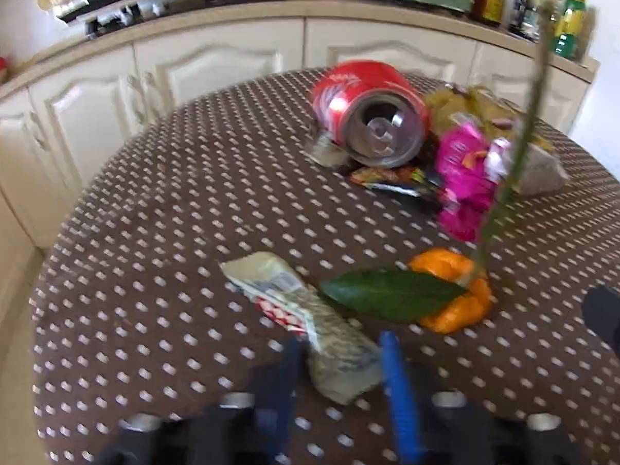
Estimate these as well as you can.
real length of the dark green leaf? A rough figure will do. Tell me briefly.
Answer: close to 0.05 m
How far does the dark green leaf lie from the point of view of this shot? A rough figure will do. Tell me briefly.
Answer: About 0.12 m from the camera.
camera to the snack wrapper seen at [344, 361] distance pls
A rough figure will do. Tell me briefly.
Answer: Roughly 0.12 m.
